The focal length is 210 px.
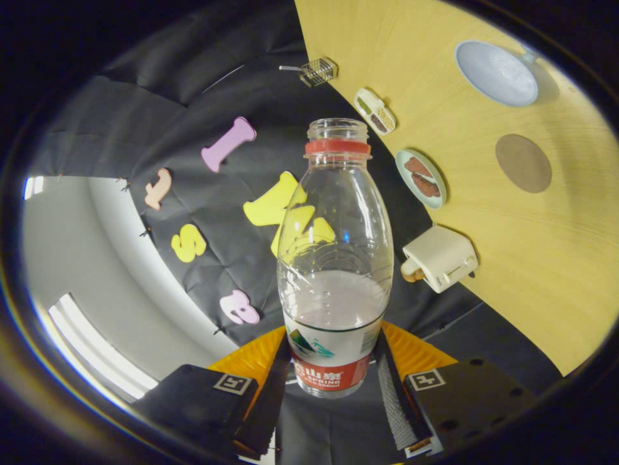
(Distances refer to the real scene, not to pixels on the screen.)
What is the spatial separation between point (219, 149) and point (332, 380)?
38.42 inches

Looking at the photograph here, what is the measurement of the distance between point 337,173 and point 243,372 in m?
0.116

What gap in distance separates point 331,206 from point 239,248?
35.45 inches

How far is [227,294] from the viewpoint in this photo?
3.323 ft

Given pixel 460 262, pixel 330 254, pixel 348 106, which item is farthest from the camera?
pixel 348 106

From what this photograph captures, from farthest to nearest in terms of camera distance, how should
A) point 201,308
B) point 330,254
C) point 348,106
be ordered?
point 201,308 → point 348,106 → point 330,254

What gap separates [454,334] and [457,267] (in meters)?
0.537

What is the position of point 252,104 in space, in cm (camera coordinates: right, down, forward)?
(-26.1, -63.1, 72.7)

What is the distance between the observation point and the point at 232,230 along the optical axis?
0.909 meters

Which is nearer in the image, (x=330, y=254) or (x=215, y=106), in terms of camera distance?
(x=330, y=254)

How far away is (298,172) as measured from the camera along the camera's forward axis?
767 mm

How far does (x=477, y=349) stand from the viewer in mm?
517

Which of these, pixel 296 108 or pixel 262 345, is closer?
pixel 262 345

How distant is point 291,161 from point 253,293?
0.697 m

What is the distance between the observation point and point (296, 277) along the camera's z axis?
9.2 centimetres

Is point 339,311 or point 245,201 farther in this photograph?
point 245,201

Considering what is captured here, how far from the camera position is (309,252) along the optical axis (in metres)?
0.089

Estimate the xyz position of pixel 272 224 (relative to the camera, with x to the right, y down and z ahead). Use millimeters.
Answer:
(-151, -38, 849)

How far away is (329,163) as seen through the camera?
8.8 centimetres

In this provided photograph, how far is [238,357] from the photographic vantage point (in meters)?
0.090

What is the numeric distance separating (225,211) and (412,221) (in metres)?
0.772

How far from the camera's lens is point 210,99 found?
0.745 metres

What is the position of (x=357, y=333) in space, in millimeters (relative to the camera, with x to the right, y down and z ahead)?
(23, 57, 91)
